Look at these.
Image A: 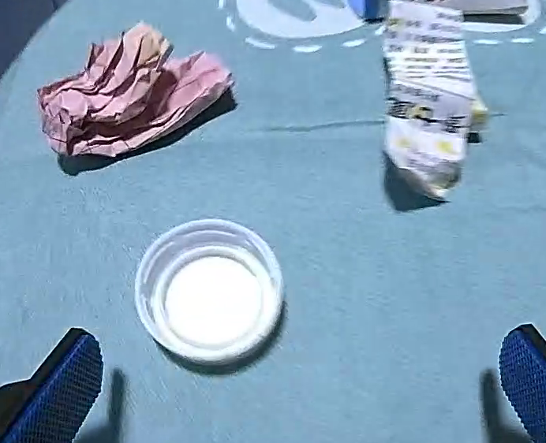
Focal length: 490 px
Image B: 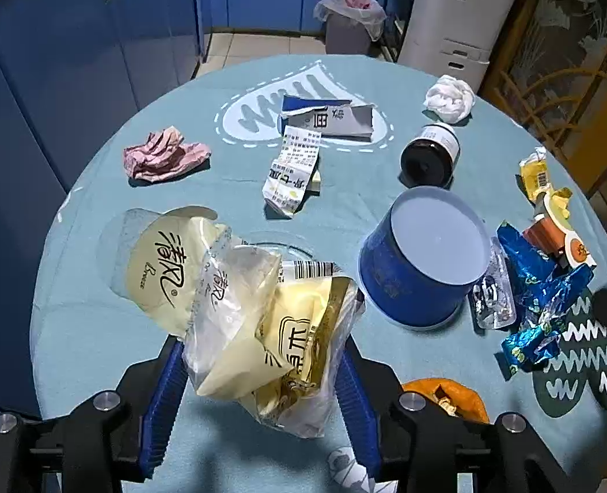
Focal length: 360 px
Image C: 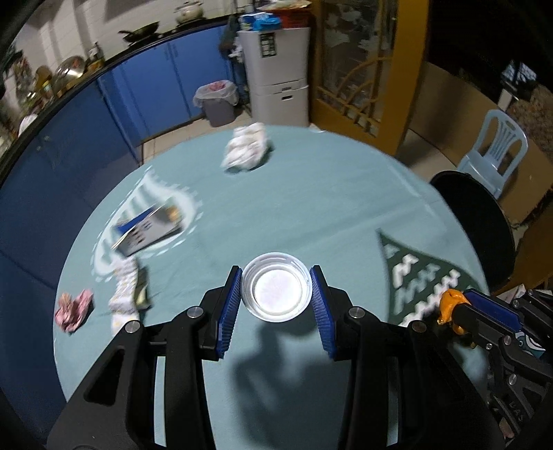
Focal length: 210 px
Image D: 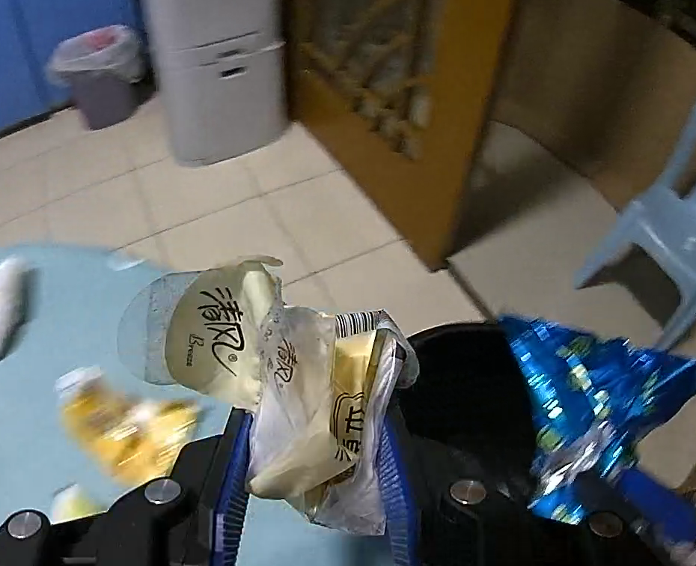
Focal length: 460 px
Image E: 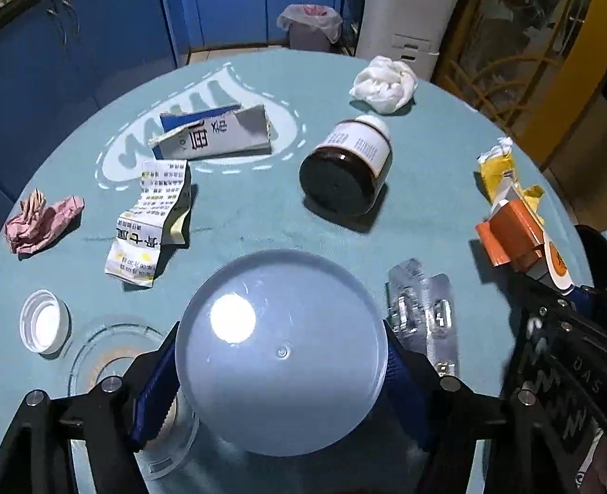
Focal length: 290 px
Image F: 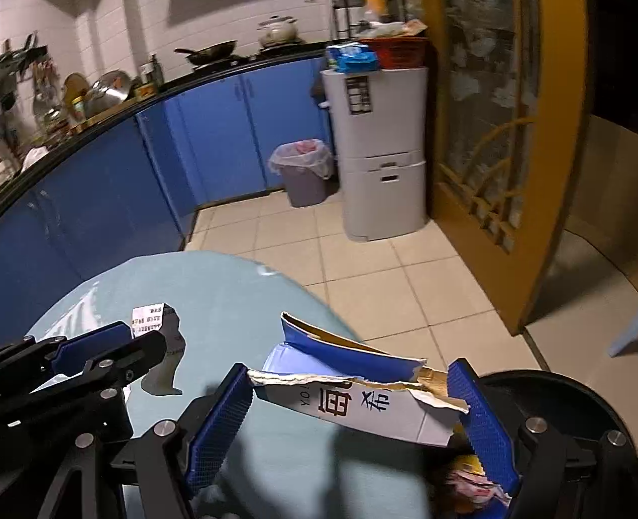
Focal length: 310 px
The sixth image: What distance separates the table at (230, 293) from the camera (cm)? about 28.5 centimeters
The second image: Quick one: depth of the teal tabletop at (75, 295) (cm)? about 20.1 centimeters
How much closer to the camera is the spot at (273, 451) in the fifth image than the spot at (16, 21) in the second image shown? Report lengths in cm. 20.0 centimeters
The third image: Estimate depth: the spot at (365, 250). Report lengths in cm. about 18.7 centimeters
